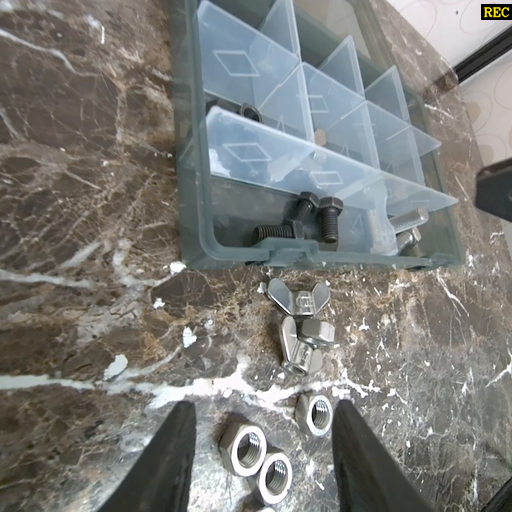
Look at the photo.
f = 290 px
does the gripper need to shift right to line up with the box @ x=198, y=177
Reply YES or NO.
NO
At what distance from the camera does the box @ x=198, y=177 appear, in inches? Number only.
5.7
